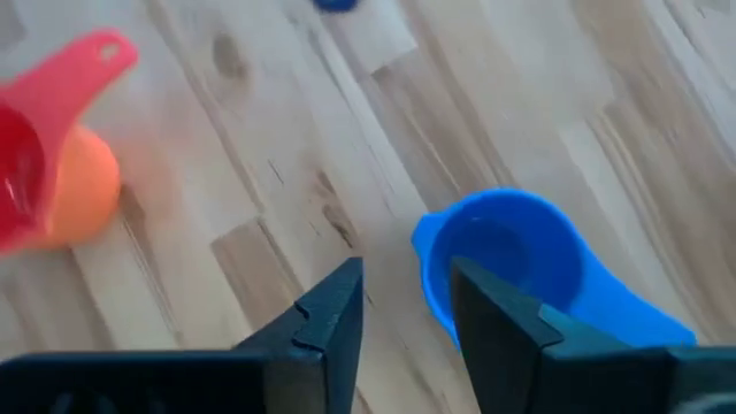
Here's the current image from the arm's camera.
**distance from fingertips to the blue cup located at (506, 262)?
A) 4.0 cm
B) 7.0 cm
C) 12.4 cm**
C

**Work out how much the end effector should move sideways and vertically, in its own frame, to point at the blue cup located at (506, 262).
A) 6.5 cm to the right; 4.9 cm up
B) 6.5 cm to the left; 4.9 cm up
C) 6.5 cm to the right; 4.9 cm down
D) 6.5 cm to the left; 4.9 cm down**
C

